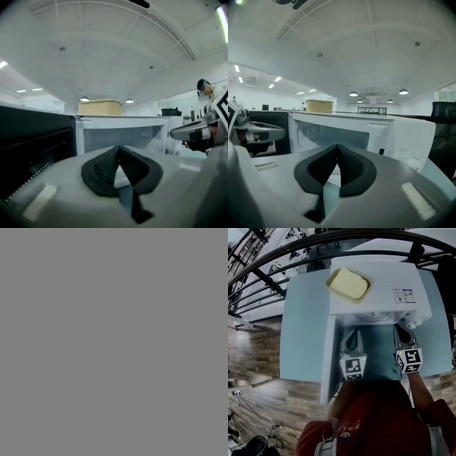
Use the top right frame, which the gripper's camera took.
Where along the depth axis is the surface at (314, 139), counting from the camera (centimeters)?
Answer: About 39.6 centimeters.
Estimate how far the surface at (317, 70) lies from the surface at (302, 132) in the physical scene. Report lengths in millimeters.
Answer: About 3456 millimeters.
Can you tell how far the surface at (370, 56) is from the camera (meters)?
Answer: About 2.367 meters.
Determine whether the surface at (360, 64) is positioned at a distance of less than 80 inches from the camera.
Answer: No.
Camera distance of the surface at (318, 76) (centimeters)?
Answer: About 297.5 centimeters.
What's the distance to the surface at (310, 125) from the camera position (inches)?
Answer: About 14.5 inches.
